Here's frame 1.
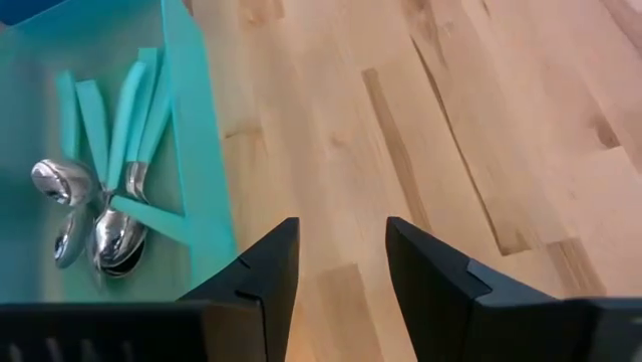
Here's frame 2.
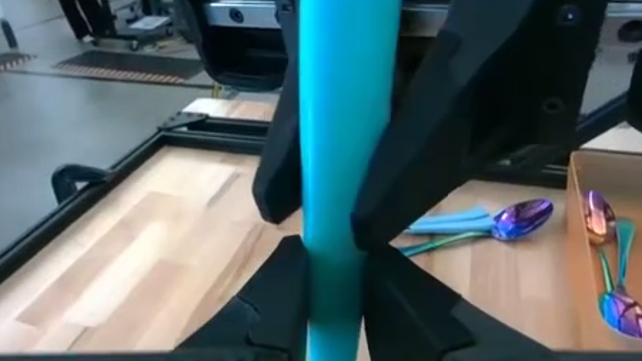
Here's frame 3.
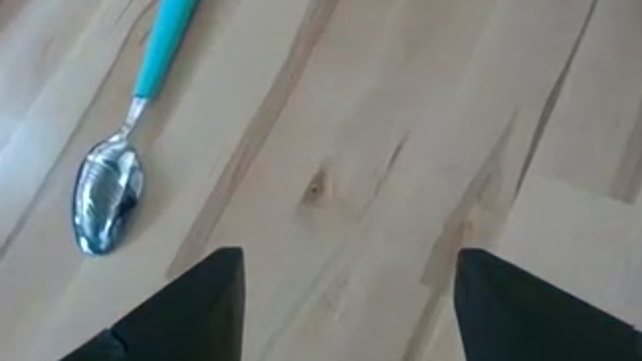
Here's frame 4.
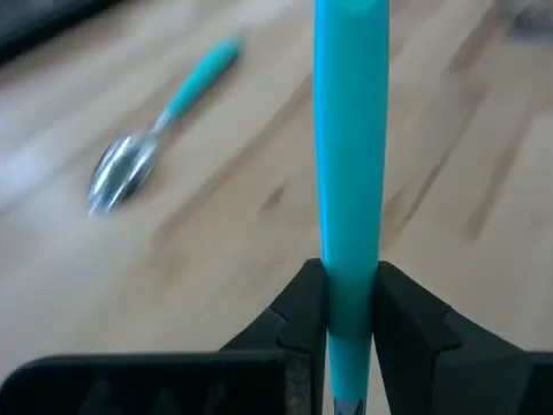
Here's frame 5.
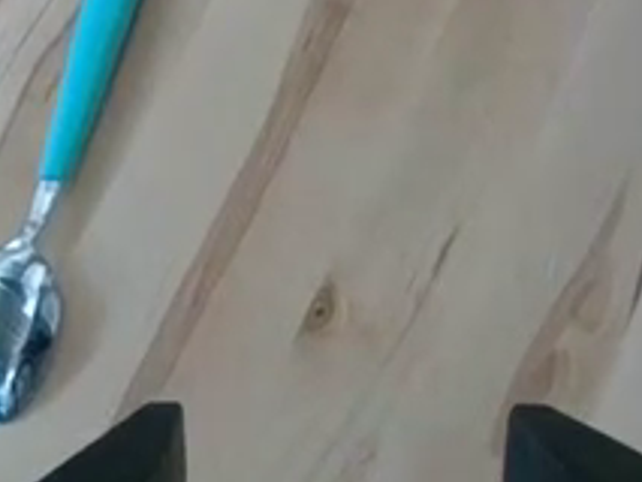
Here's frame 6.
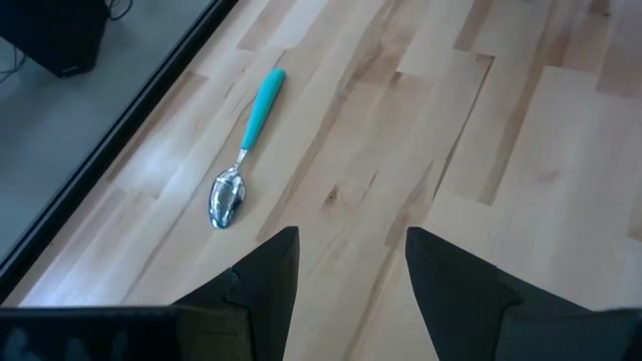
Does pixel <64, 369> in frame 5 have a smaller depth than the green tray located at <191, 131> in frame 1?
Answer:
no
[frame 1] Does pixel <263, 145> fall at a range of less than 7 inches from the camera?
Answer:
no
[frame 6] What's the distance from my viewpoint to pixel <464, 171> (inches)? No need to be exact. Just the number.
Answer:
11
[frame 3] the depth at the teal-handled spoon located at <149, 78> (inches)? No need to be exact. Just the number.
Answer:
13
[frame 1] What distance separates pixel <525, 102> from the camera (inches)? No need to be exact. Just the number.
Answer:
8
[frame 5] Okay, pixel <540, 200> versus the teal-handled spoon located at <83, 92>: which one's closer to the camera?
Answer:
pixel <540, 200>
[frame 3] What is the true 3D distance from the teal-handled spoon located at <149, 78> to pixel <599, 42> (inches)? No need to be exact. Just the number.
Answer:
9
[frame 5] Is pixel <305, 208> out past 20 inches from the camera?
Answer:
no
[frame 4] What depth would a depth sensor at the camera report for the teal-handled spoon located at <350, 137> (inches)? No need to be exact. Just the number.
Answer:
3
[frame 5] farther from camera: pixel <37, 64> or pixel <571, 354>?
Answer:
pixel <37, 64>
